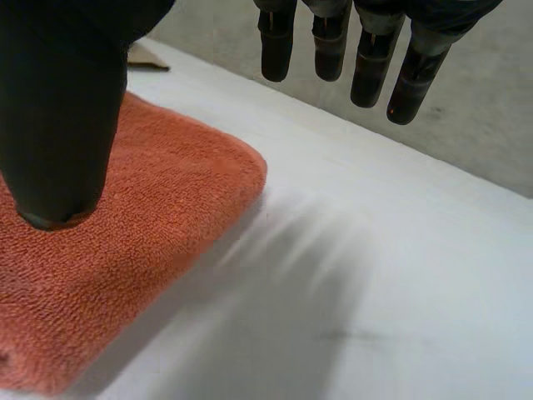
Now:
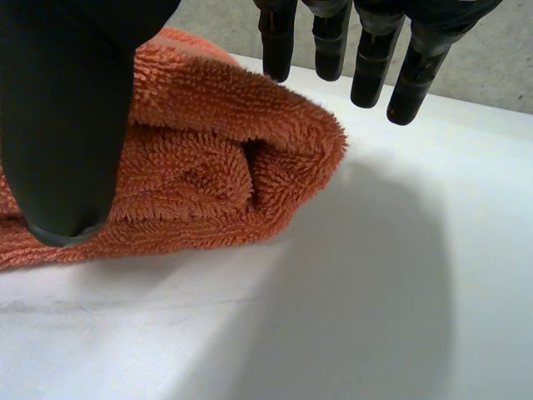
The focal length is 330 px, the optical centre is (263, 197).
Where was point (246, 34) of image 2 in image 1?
[313, 87]
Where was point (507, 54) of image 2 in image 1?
[524, 153]
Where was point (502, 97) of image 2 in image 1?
[515, 183]
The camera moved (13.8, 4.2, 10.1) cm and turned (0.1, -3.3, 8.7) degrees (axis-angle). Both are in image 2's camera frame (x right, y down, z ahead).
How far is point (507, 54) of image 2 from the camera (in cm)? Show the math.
In image 1: (524, 153)
Lens distortion: small
Without the rotation = (524, 153) rotated by (-0.1, 3.3, -8.7) degrees = (546, 109)
Parallax in y = 109 - 54 = 55 px
Pixels from centre = 109 - 197 = -88 px
Depth = (focal length × move down - pixels from centre × move ahead) / parallax = (330 × 4.2 - (-88) × 10.1) / 55 = (1386 - (-888.8)) / 55 = 2274.8 / 55 = 41.4 cm
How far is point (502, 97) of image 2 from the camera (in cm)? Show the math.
In image 1: (515, 183)
Lens distortion: small
Without the rotation = (515, 183) rotated by (-0.1, 3.3, -8.7) degrees = (541, 142)
Parallax in y = 142 - 97 = 45 px
Pixels from centre = 142 - 197 = -55 px
Depth = (focal length × move down - pixels from centre × move ahead) / parallax = (330 × 4.2 - (-55) × 10.1) / 45 = (1386 - (-555.5)) / 45 = 1941.5 / 45 = 43.1 cm
